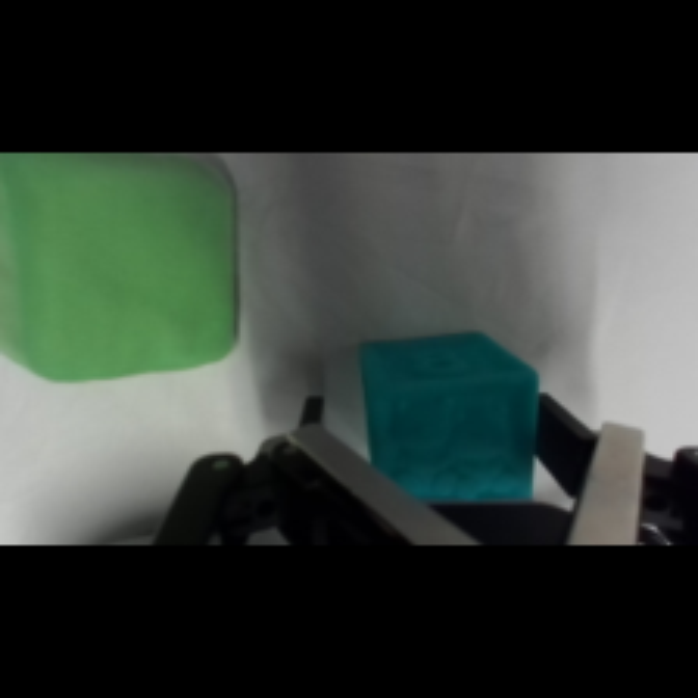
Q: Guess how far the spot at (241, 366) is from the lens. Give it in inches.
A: 6.4 in
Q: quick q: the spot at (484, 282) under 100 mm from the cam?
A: no
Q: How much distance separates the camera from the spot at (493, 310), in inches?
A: 6.2 in
